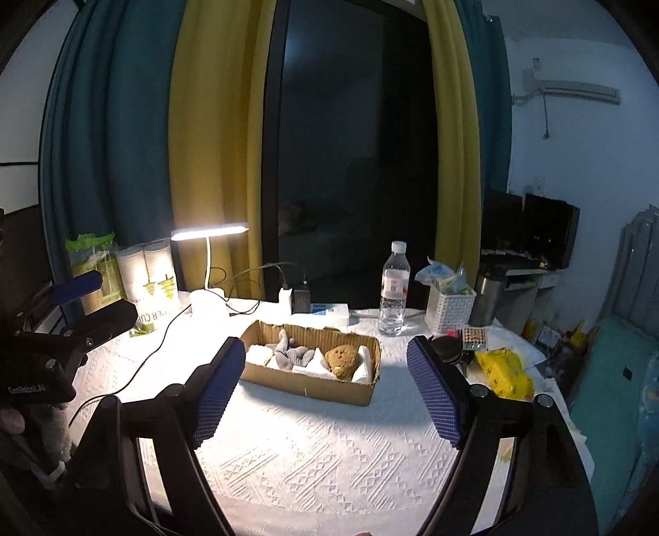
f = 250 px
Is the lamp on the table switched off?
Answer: No, it's lit.
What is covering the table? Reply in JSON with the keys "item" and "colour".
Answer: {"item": "tablecloth", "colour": "white"}
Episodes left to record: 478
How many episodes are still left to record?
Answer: 478 episodes
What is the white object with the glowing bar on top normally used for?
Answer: It is a desk lamp, used to light up a work area.
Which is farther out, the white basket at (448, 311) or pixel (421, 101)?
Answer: pixel (421, 101)
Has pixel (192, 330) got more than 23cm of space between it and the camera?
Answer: yep
